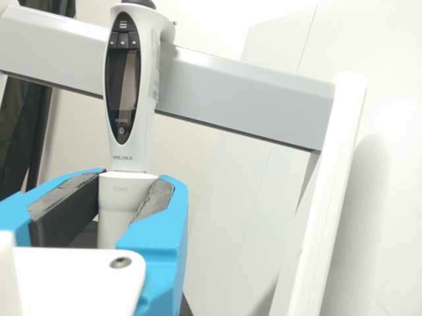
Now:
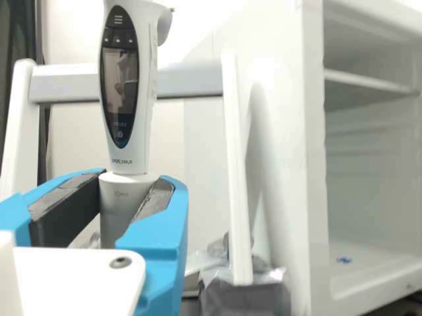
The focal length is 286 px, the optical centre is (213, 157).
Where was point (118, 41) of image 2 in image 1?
moved
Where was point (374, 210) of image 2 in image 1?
out of view
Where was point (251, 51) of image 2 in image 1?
[386, 80]
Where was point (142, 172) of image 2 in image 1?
moved
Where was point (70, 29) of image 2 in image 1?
out of view
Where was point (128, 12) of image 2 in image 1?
moved
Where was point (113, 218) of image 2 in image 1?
moved
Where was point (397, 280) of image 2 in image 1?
out of view
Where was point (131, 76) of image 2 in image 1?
moved
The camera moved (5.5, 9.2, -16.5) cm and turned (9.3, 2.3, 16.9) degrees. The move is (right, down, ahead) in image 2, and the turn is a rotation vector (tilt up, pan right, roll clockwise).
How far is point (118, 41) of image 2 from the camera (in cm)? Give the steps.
Match in image 1: it moved, so can't triangulate
Depth ≈ 10.9 cm
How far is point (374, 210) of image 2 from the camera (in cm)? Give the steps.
Match in image 1: out of view, so can't triangulate
Depth ≈ 55.9 cm
